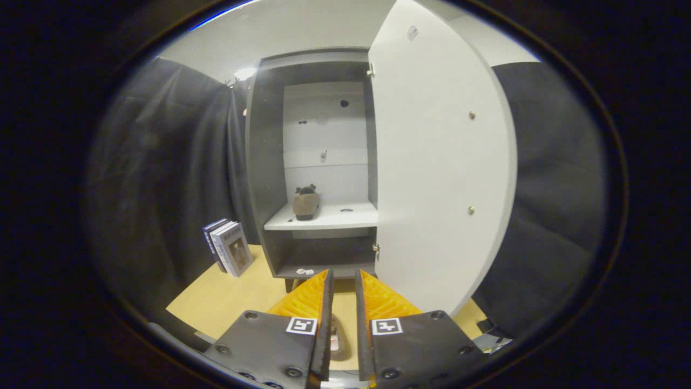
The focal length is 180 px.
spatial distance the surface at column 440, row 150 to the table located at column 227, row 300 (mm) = 794
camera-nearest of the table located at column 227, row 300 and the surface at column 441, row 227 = surface at column 441, row 227
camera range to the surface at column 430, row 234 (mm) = 221
